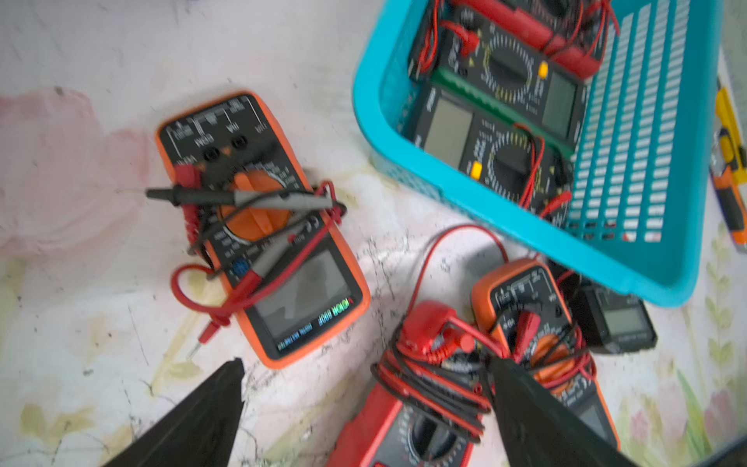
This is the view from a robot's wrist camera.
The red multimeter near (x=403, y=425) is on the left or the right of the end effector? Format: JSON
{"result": "right"}
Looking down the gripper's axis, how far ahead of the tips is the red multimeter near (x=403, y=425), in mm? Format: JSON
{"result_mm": 34}
